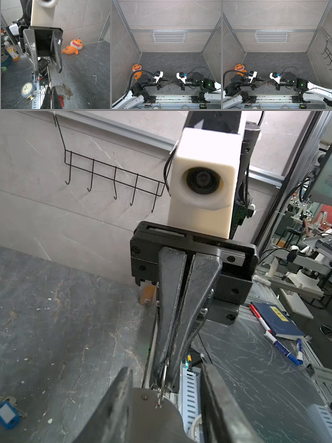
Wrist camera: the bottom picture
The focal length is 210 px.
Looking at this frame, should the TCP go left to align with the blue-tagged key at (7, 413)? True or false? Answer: True.
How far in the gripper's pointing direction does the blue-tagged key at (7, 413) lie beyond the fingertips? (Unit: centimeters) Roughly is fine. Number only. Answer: 15
